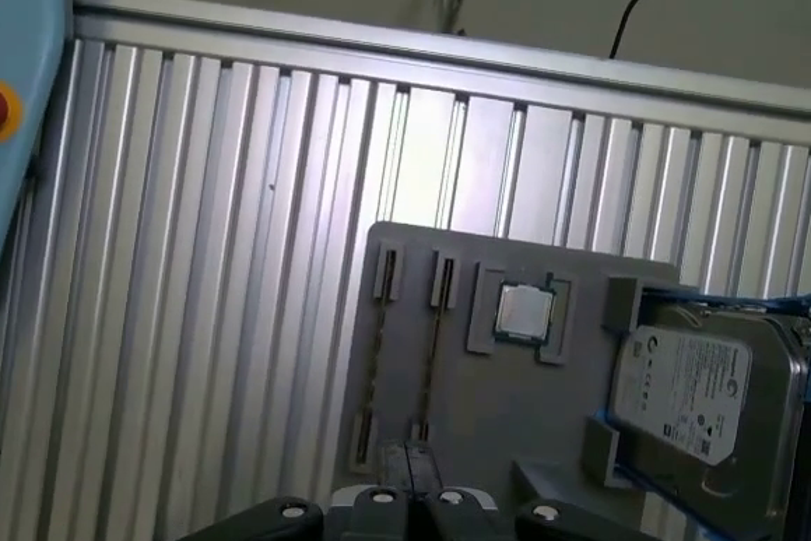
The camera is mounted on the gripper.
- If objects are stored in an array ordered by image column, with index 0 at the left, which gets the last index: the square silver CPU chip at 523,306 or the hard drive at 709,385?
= the hard drive
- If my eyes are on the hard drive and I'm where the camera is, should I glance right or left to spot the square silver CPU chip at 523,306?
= left
